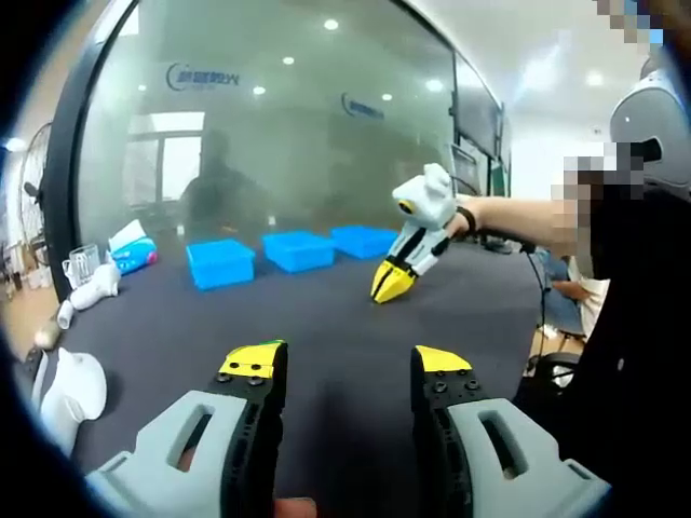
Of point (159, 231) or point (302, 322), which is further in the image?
point (159, 231)

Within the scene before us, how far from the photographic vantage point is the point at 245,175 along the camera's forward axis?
1.969 ft

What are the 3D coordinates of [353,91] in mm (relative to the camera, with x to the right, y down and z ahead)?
(2, -643, 762)

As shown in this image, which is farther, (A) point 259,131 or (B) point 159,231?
(A) point 259,131

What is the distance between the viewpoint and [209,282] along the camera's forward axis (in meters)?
0.331

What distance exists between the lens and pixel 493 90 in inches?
72.44

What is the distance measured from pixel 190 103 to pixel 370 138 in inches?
27.78

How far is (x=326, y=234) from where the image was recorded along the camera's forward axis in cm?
84.5

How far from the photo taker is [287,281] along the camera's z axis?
40.6 cm

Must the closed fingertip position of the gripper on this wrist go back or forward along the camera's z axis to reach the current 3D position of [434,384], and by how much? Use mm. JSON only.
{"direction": "back", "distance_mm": 52}

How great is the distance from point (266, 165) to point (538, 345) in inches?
73.57

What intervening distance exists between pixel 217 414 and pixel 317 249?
423 mm

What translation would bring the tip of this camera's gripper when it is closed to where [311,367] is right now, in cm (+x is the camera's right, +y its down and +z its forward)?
(-3.7, 5.9, 7.0)

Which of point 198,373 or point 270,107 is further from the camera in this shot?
point 270,107

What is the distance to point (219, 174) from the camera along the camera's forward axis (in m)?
0.547

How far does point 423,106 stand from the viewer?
1.064m

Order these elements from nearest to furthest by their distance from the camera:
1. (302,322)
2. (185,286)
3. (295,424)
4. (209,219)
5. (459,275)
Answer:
(295,424) → (302,322) → (185,286) → (459,275) → (209,219)

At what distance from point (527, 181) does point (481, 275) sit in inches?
99.17

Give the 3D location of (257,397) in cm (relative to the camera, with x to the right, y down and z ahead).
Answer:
(-3.3, 5.1, 6.2)

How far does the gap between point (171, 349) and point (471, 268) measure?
1.944ft

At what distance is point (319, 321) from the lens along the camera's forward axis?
0.280 meters

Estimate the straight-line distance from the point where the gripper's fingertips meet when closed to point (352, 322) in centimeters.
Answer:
16.1

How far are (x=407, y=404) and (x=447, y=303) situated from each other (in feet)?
0.688

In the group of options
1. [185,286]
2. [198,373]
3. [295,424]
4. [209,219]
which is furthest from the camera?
[209,219]

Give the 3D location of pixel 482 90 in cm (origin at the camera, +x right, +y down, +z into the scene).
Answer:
(63.2, -78.8, 78.1)

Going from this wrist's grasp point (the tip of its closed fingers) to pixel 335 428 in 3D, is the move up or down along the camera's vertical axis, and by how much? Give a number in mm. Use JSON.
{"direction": "down", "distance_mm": 77}

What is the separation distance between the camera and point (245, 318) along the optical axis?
26.6 centimetres
